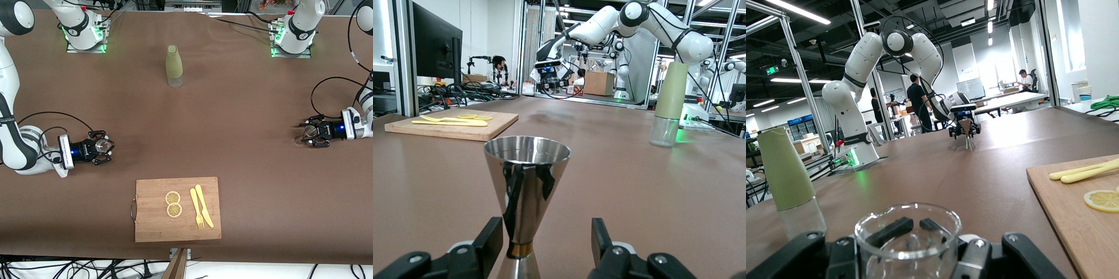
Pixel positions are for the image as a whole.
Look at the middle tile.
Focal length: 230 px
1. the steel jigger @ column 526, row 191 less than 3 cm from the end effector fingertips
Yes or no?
no
